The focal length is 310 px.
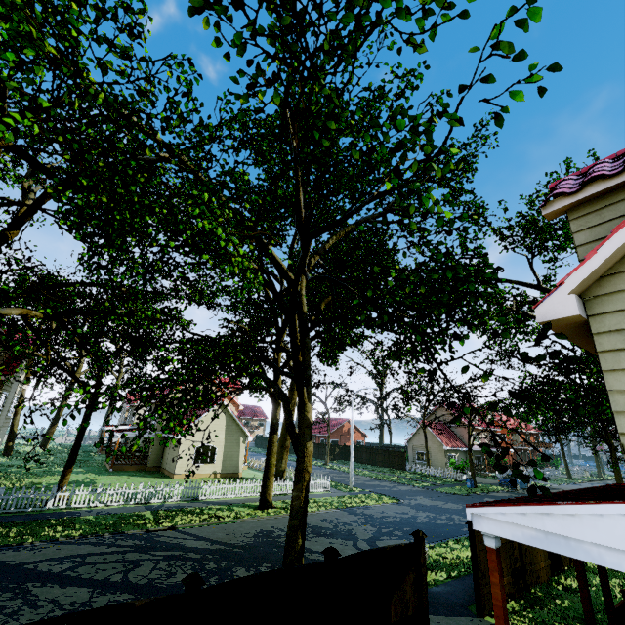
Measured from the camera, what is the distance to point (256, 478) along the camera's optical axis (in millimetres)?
28562

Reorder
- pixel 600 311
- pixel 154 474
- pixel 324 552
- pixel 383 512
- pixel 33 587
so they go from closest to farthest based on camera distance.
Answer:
pixel 600 311
pixel 324 552
pixel 33 587
pixel 383 512
pixel 154 474

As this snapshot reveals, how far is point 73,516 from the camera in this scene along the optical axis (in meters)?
15.0

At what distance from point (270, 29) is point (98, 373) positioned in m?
21.5

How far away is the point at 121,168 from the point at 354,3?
7310 mm

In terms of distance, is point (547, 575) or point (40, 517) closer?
point (547, 575)

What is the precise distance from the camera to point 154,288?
17250 mm

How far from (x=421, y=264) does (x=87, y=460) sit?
41.1 m

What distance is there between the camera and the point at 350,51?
4.12 m

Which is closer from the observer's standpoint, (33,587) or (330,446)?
(33,587)

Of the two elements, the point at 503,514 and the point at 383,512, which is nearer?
the point at 503,514

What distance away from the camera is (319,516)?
18203mm

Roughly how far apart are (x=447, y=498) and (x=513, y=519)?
86.2 ft

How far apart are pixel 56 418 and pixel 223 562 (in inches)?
1658

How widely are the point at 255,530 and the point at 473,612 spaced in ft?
31.8

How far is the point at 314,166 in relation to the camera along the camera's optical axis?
1003cm

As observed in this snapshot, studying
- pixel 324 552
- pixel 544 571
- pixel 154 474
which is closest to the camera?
pixel 324 552

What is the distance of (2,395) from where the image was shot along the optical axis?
1895 centimetres

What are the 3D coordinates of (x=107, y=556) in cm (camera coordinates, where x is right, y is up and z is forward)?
(-733, -873, 1120)

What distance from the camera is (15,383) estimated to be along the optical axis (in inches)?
835

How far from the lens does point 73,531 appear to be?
13.2m

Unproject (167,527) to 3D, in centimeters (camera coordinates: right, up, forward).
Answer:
(-674, -1000, 1452)

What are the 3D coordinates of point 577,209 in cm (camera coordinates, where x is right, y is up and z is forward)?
(433, 168, 511)
